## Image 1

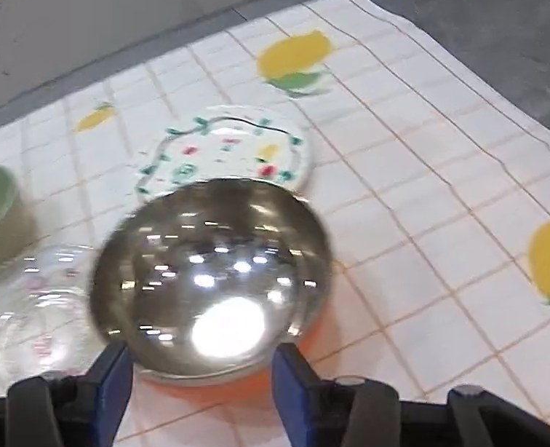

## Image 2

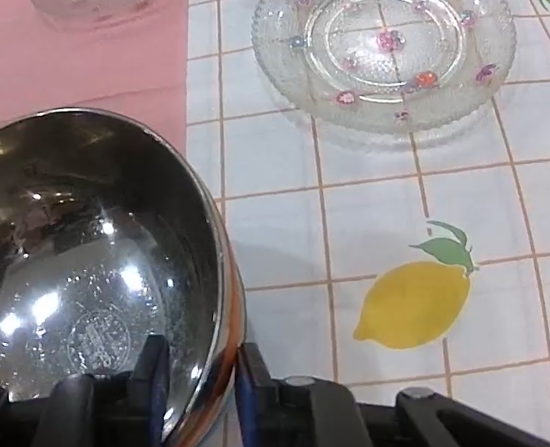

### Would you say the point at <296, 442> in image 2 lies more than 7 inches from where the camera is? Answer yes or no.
no

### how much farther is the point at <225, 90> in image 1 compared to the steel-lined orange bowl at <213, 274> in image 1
8.0 inches, approximately.

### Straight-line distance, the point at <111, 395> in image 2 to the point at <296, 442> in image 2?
~1.4 inches

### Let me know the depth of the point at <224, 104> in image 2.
Depth: 11.6 inches.

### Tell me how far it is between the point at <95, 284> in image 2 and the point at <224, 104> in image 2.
I get 5.8 inches.

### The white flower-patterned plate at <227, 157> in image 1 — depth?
Maybe 16.5 inches.

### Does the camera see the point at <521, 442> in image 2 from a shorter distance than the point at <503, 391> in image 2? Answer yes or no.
yes

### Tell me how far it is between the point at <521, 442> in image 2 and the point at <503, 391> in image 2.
6.3 inches

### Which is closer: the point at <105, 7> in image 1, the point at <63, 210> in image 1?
That's the point at <63, 210> in image 1.

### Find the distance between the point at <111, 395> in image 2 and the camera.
Its depth is about 3.7 inches.

